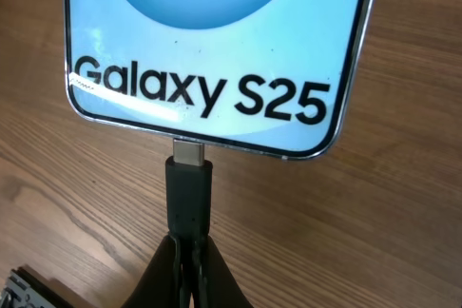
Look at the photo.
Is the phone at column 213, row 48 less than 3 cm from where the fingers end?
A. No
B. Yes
A
